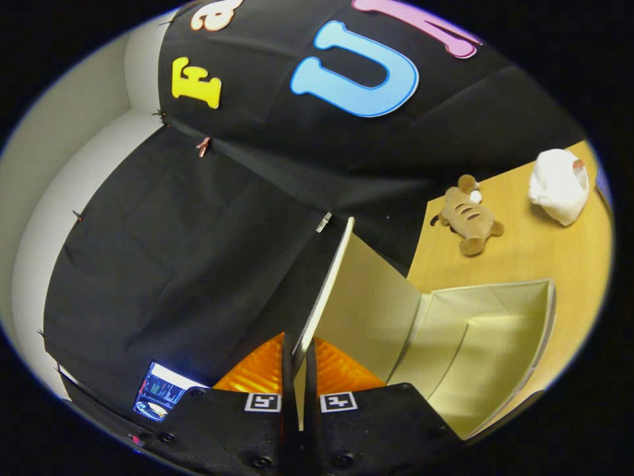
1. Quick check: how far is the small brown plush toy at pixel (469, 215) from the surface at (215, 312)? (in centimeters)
It's about 92.0cm.
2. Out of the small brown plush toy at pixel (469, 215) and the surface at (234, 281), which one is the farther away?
I'd go with the surface at (234, 281).
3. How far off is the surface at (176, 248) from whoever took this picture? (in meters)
Around 0.767m.
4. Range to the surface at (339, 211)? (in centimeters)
Estimated at 97.5cm.
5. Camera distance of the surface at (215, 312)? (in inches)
Approximately 29.2in.
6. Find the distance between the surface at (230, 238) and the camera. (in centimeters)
84.6cm from the camera.
